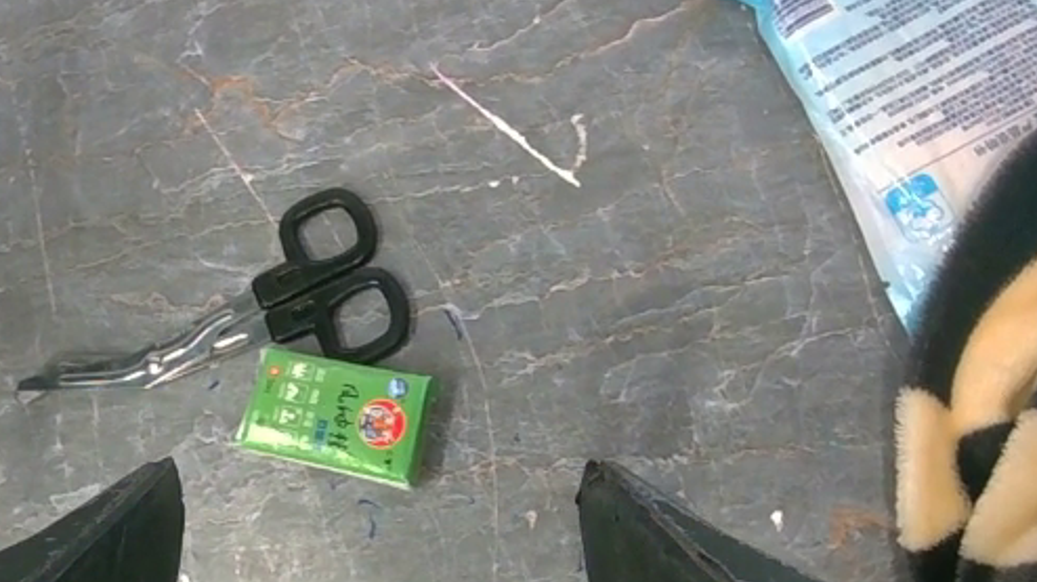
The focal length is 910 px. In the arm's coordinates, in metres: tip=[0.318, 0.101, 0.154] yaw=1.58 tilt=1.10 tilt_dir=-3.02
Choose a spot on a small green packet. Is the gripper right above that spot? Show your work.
Small green packet: at (334, 417)
Going straight down, the gripper lands at: (486, 517)
Gap right in the image ~ -0.045 m
Gap up in the image ~ 0.030 m
Image right, in the arm's axes = (cos(yaw), sin(yaw)) = (cos(1.58), sin(1.58)) = (-0.009, 1.000)
Image up, in the arm's axes = (-sin(yaw), cos(yaw)) = (-1.000, -0.009)
Move = gap right * image right + gap up * image up = -0.045 * (-0.009, 1.000) + 0.030 * (-1.000, -0.009) = (-0.030, -0.045) m
Goal = tip + move = (0.318, 0.101) + (-0.030, -0.045) = (0.288, 0.056) m
Length of the move = sqrt((-0.030)**2 + (-0.045)**2) = 0.054 m
Lined up (within 0.02 m)? 0.054 >= 0.02, so no
